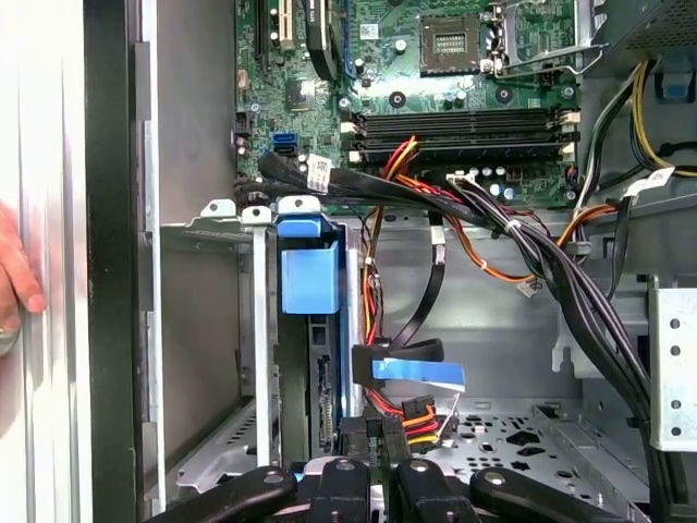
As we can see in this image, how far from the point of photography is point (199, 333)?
0.856 feet

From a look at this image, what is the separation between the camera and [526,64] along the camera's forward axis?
0.956 ft

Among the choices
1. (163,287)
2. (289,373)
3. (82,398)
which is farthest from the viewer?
(82,398)

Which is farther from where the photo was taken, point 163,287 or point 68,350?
point 68,350

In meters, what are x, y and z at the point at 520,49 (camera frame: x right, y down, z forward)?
(0.122, -0.152, 0.300)

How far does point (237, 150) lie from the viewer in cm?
31.3

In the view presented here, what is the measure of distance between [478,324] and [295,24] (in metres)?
0.257

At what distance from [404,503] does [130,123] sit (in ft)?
0.532

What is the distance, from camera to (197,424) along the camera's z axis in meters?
0.244

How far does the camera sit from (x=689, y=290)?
0.516 ft

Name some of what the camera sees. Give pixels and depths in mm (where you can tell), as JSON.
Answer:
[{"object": "black cable", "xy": [371, 184]}, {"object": "white tag", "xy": [318, 168], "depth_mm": 240}]

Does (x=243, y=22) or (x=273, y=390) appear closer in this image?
(x=273, y=390)

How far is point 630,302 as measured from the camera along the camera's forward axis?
0.970 ft

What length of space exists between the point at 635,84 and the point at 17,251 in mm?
467

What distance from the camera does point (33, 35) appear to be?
0.358m

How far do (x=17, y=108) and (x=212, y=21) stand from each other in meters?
0.202

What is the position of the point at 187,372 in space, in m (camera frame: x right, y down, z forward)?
(-0.088, 0.059, 0.240)

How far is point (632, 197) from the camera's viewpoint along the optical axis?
0.227 metres
